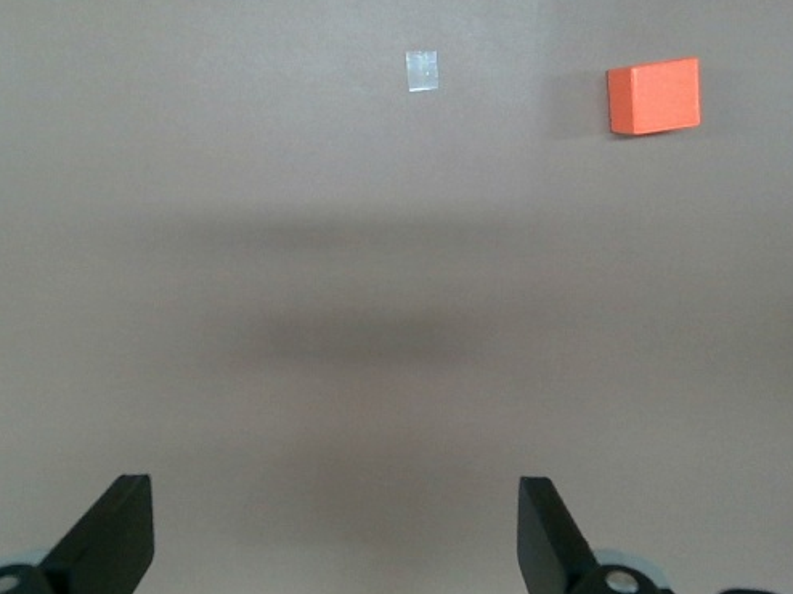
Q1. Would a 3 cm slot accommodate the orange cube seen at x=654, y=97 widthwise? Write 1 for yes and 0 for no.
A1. 0

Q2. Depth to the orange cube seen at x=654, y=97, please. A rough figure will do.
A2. 45 cm.

